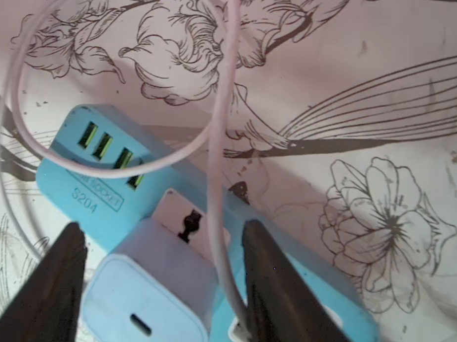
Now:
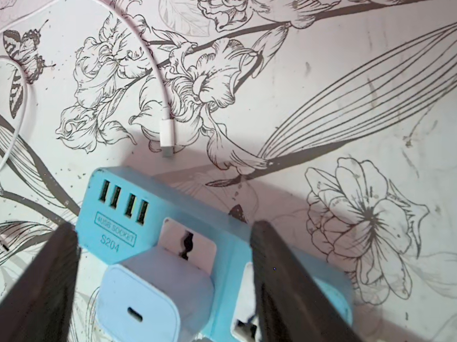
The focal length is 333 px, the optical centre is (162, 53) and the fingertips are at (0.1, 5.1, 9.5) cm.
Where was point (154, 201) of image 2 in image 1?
[156, 164]
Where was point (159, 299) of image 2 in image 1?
[177, 310]
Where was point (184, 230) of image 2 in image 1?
[191, 209]
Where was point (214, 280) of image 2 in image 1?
[219, 273]
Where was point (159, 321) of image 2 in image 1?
[175, 338]
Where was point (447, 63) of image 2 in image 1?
out of view
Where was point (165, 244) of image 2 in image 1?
[162, 220]
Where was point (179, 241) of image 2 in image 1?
[181, 219]
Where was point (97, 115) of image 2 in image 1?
[76, 34]
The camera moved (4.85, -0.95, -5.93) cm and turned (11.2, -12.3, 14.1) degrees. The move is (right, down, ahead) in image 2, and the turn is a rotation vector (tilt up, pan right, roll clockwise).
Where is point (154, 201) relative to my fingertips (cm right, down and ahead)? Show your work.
Same point in image 1: (156, 164)
Lens distortion: small
With the camera's turn undone = (156, 164) rotated by (-11.2, 12.3, -14.1) degrees = (270, 235)
Parallax in x = 270 - 154 = 116 px
Pixels from centre = 270 - 162 = 108 px
Depth = (focal length × move right - pixels from centre × move ahead) / parallax = (333 × 4.85 - 108 × (-5.93)) / 116 = (1615.05 - (-640.44)) / 116 = 2255.49 / 116 = 19.4 cm
Right of the camera ≈ -0.4 cm
Down from the camera ≈ 8.1 cm
From the fingertips = (right, down, depth) - fingertips = (-0.4, 8.1, 19.4) - (0.1, 5.1, 9.5) = (-0.5, 3.0, 9.9) cm
Between the fingers? no
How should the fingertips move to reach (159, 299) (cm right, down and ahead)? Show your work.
Same point in image 1: (177, 310)
Lens distortion: small
With the camera's turn undone = (177, 310) rotated by (-11.2, 12.3, -14.1) degrees = (351, 430)
Parallax in x = 351 - 159 = 192 px
Pixels from centre = 351 - 162 = 189 px
Depth = (focal length × move right - pixels from centre × move ahead) / parallax = (333 × 4.85 - 189 × (-5.93)) / 192 = (1615.05 - (-1120.77)) / 192 = 2735.82 / 192 = 14.2 cm
Right of the camera ≈ -0.1 cm
Down from the camera ≈ 9.8 cm
From the fingertips = (right, down, depth) - fingertips = (-0.1, 9.8, 14.2) - (0.1, 5.1, 9.5) = (-0.2, 4.7, 4.7) cm
Between the fingers? no
